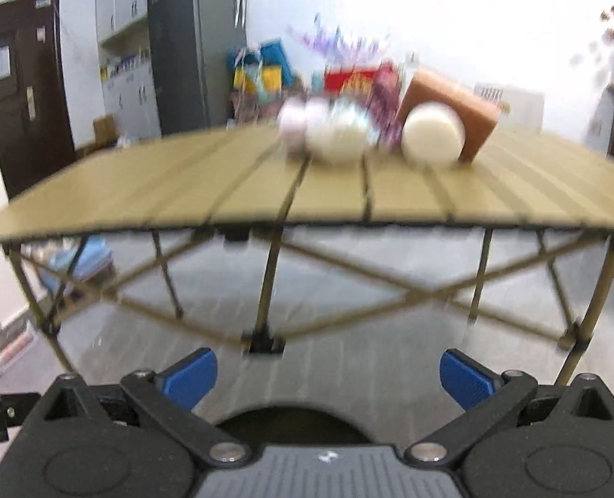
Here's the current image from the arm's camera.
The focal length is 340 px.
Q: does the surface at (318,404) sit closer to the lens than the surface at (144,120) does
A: Yes.
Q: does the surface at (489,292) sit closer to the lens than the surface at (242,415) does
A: No.
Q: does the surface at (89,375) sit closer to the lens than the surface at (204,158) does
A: No.
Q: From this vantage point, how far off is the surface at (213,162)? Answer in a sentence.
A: Looking through the camera, the surface at (213,162) is about 42 cm away.
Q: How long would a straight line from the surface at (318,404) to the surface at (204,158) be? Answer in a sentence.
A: Between the surface at (318,404) and the surface at (204,158), the distance is 50 cm.
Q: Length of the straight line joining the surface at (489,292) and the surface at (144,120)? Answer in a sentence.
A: Going straight from the surface at (489,292) to the surface at (144,120) covers 303 cm.
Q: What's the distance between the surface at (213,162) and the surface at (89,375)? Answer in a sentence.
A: The distance separating the surface at (213,162) and the surface at (89,375) is roughly 71 cm.
